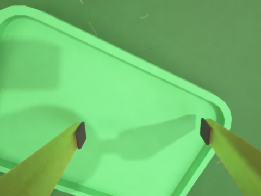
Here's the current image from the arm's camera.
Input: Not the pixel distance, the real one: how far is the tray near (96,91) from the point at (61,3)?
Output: 64 mm
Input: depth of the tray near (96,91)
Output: 142 mm
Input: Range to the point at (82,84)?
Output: 141 mm
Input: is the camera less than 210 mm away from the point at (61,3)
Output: yes
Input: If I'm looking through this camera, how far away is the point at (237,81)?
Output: 141 mm
